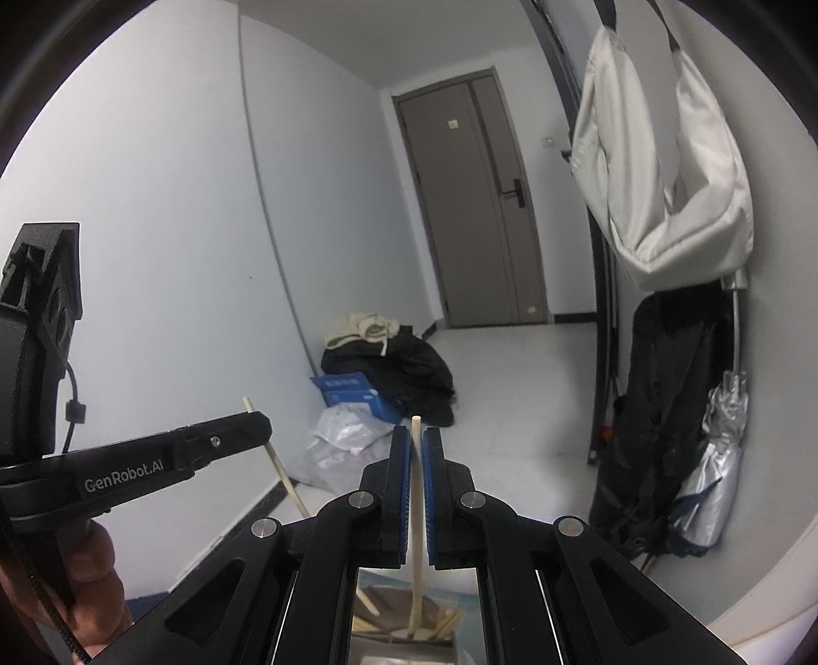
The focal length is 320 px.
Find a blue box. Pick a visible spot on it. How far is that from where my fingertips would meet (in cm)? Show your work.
Where the fingertips would meet: at (419, 441), depth ≈ 12.9 cm
Blue box: at (353, 389), depth ≈ 129.8 cm
Forward = object depth - fingertip depth = 129.8 - 12.9 = 116.9 cm
Right of the fingertips ≈ -26.8 cm
Down from the fingertips ≈ 10.7 cm
Total distance = √(forward² + right² + down²) = √(116.9² + (-26.8)² + 10.7²) = 120.4 cm
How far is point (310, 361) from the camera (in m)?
1.353
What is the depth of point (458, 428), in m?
1.360
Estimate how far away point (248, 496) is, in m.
0.991
